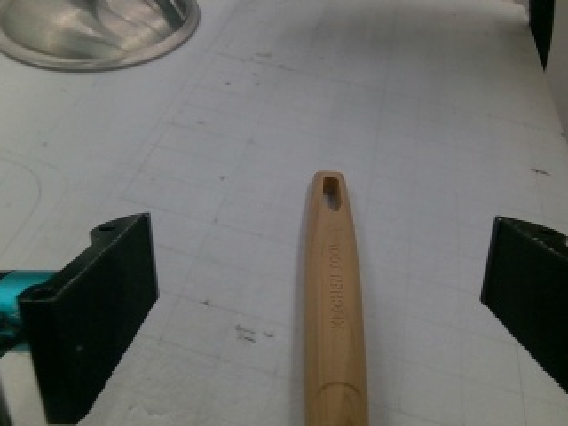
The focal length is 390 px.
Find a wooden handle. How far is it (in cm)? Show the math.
Location: (334, 322)
Edges: (306, 299), (361, 299)
Apparent span = 361 − 306 = 55 px
True span ≈ 2.1 cm
Distance from the camera = focal length × true span / apparent span = 390 × 2.1 / 55 = 14.9 cm
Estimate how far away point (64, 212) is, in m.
0.181
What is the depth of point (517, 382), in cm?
15.4
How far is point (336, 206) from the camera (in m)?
0.182
